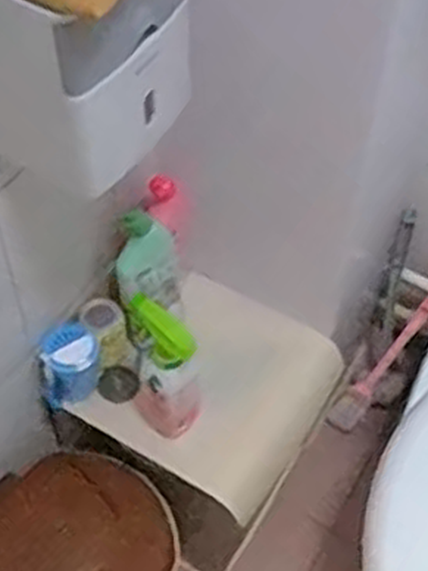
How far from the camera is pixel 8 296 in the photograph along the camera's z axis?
1189 millimetres

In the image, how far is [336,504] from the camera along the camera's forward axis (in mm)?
1488

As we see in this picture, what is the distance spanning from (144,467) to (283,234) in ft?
1.19

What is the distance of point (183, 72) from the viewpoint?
2.803ft

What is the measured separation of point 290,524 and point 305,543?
38mm

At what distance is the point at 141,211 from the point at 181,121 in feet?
0.44

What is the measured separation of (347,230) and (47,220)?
0.41 meters

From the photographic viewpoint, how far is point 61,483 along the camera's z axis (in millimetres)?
1164

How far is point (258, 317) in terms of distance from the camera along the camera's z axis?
47.49 inches

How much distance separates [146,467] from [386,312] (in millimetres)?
534

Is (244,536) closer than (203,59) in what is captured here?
No

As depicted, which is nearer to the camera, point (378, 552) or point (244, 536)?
point (378, 552)

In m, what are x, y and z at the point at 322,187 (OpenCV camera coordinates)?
(0.147, -0.132, 1.179)

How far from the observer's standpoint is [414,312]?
148.8 centimetres

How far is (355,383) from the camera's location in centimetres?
154.5

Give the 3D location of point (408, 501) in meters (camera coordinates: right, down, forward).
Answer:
(0.253, 0.280, 1.161)

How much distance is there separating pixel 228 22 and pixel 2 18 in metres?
0.39

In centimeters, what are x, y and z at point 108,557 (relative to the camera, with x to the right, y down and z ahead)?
(-13.3, 34.0, 112.5)

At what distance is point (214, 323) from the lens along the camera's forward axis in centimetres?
121.2

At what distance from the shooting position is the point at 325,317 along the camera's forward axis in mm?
1252
